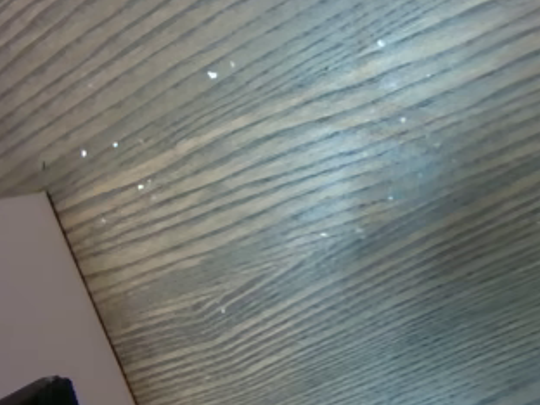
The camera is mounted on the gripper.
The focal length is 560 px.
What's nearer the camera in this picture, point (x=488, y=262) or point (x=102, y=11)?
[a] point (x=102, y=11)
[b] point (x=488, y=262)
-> b
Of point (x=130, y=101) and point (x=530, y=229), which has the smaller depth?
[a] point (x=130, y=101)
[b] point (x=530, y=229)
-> b
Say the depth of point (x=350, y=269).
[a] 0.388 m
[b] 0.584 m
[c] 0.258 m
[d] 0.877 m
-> c
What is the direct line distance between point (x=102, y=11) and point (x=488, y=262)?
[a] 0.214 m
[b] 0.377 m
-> a
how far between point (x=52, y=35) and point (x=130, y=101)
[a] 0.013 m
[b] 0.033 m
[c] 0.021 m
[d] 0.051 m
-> d
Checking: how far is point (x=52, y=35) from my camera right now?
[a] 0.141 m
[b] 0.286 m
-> b
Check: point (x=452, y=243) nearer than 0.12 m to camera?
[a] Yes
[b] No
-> b
